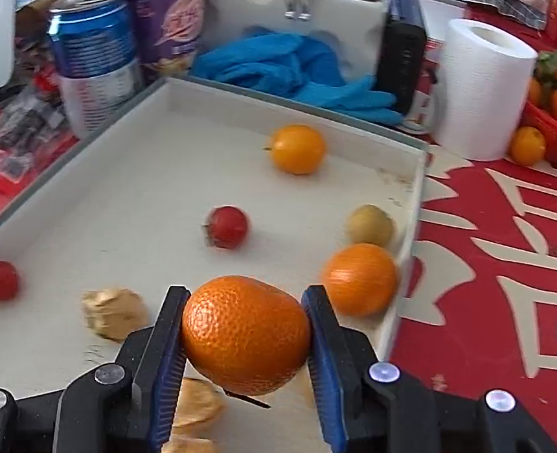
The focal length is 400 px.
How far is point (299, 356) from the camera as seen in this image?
9.7 cm

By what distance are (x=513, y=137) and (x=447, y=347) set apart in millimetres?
208

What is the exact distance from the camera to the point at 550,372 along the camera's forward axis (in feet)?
0.591

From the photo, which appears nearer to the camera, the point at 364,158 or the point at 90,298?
the point at 90,298

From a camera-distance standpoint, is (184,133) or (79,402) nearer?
(79,402)

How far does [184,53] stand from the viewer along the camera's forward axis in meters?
0.290

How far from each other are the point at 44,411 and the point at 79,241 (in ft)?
0.547

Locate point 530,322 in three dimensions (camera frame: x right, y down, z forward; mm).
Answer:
(154, 60, 204)

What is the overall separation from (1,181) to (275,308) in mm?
251

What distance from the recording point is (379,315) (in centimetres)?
19.1

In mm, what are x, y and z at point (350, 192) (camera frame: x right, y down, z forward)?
(48, -22, 263)

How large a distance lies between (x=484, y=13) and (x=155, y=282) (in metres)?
1.589

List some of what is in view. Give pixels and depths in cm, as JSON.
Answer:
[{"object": "grey tray", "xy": [414, 210], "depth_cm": 21.7}, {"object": "can", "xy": [93, 61], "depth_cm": 23.2}, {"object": "cup", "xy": [168, 15], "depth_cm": 25.9}]

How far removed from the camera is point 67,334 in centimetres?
17.7

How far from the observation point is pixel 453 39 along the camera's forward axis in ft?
0.859

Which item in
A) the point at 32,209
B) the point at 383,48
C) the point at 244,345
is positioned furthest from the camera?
the point at 383,48

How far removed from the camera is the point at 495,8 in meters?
1.251

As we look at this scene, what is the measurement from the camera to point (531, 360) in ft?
0.612
